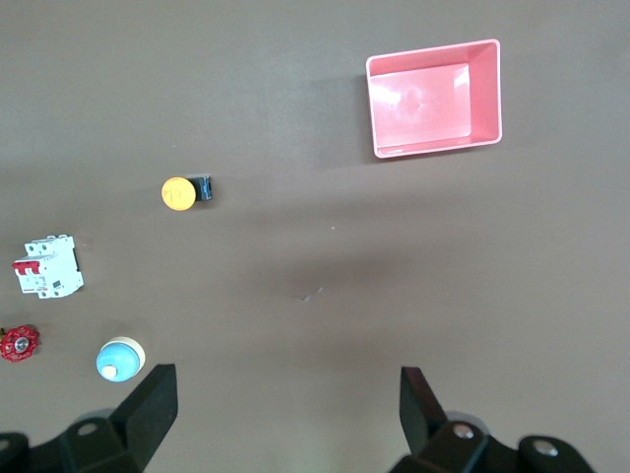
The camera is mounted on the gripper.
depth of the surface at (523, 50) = 47.2 cm
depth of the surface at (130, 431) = 11.4 cm
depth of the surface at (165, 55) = 47.8 cm
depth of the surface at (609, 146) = 49.8 cm
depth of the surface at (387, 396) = 59.3 cm
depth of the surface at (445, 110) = 48.8 cm
